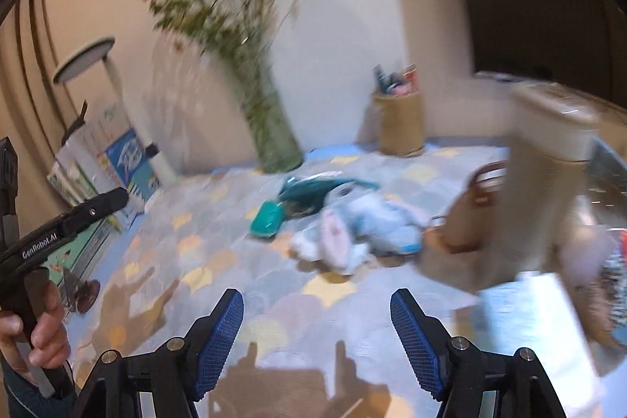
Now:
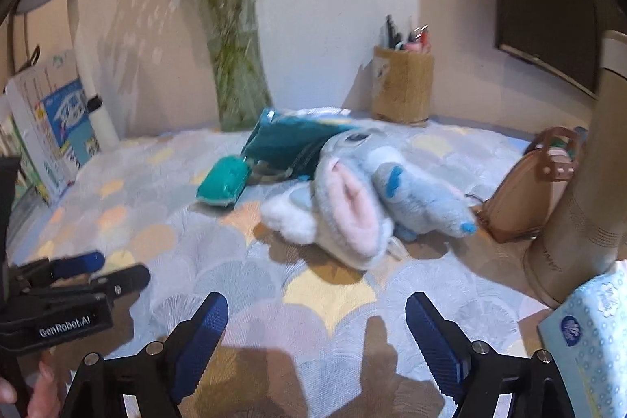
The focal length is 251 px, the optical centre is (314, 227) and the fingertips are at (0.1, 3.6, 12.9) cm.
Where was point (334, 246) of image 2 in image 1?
[329, 262]
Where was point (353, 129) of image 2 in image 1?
[346, 182]
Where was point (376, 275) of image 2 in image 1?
[357, 277]
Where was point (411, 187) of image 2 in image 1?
[375, 224]
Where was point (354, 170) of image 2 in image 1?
[340, 216]
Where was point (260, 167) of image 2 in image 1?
[291, 206]
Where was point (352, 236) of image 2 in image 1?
[334, 257]
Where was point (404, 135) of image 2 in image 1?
[400, 167]
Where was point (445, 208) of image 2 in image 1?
[398, 236]
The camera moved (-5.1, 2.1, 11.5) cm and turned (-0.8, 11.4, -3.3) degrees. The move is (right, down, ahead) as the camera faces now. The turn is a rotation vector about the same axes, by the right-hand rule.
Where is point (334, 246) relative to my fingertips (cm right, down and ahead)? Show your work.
Same point in image 1: (329, 262)
Lens distortion: small
Without the rotation = (329, 262) rotated by (0.8, -11.4, 3.3) degrees = (277, 258)
Parallax in x = 277 - 334 = -57 px
Pixels from centre = 277 - 314 = -37 px
Depth = (focal length * move right - pixels from centre * move ahead) / parallax = (251 * (-5.1) - (-37) * 11.5) / (-57) = (-1280.1 - (-425.5)) / (-57) = -854.6 / (-57) = 15.0 cm
Right of the camera = (x - centre x) * depth / focal length = (334 - 314) * 15.0 / 251 = 1.2 cm
Down from the camera = (y - centre y) * depth / focal length = (246 - 227) * 15.0 / 251 = 1.1 cm
Offset = (right, down, depth) - fingertips = (1.2, 1.1, 15.0) - (0.1, 3.6, 12.9) = (1.1, -2.5, 2.1) cm
Between the fingers? no
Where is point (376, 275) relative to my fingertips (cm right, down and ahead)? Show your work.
Same point in image 1: (357, 277)
Lens distortion: small
Without the rotation = (357, 277) rotated by (0.8, -11.4, 3.3) degrees = (304, 274)
Parallax in x = 304 - 376 = -72 px
Pixels from centre = 304 - 314 = -10 px
Depth = (focal length * move right - pixels from centre * move ahead) / parallax = (251 * (-5.1) - (-10) * 11.5) / (-72) = (-1280.1 - (-115)) / (-72) = -1165.1 / (-72) = 16.2 cm
Right of the camera: about 4.1 cm
Down from the camera: about 3.2 cm
Offset = (right, down, depth) - fingertips = (4.1, 3.2, 16.2) - (0.1, 3.6, 12.9) = (4.0, -0.4, 3.3) cm
Between the fingers? no
